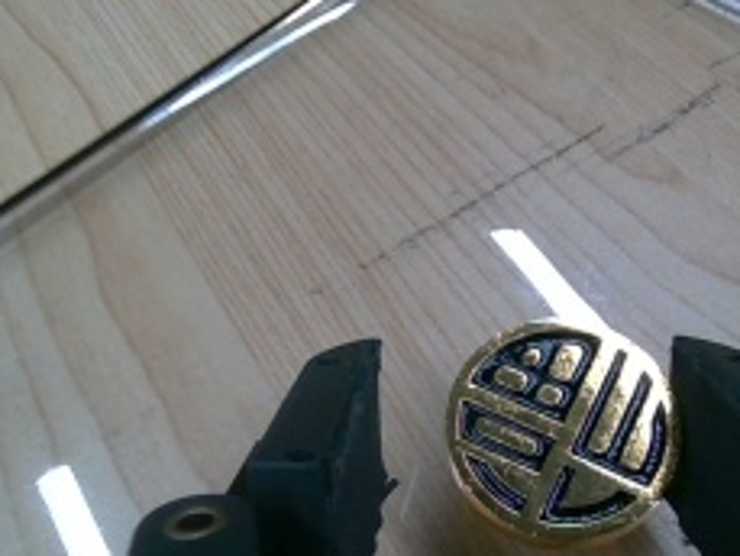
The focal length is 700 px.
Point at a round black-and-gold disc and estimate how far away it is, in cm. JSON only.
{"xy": [563, 441], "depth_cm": 9.7}
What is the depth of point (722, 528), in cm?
8.1
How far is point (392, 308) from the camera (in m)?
0.140
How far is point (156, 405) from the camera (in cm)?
13.1
